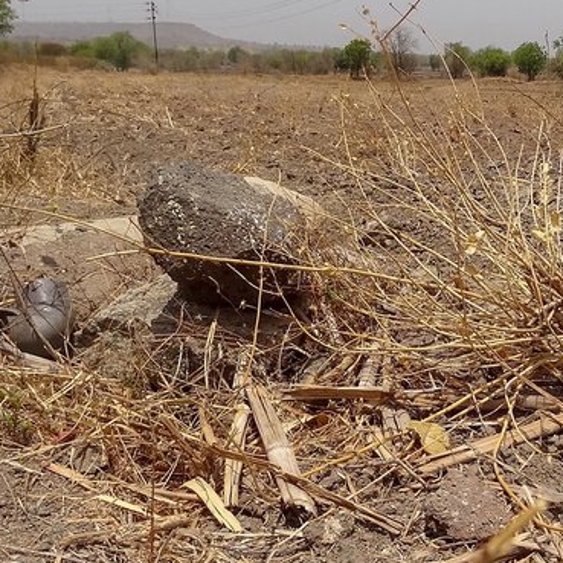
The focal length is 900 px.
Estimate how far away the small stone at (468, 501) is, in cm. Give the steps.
Endpoints: (441, 479), (495, 534)
Physical size ≈ 21.8 cm
Size in the image = sqrt((495 - 441)^2 + (534 - 479)^2) = 77 px
Depth = focal length * physical size / size in the image = 900 * 21.8 / 77 = 254.8 cm
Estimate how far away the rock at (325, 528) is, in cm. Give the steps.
Endpoints: (304, 539), (354, 518)
Physical size ≈ 15.6 cm
Size in the image = sqrt((354 - 304)^2 + (539 - 518)^2) = 54 px
Depth = focal length * physical size / size in the image = 900 * 15.6 / 54 = 260.0 cm
